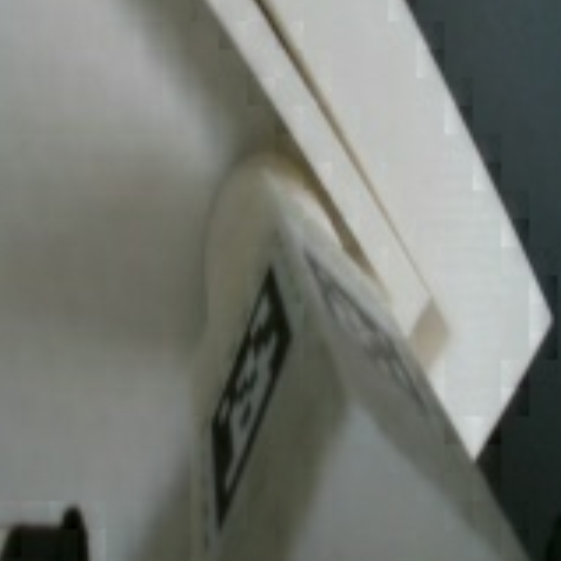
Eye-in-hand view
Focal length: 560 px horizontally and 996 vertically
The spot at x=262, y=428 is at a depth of 8 cm.
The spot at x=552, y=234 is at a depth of 17 cm.
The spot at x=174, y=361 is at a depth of 15 cm.
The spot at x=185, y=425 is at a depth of 16 cm.
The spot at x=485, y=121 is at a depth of 16 cm.
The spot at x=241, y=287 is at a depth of 9 cm.
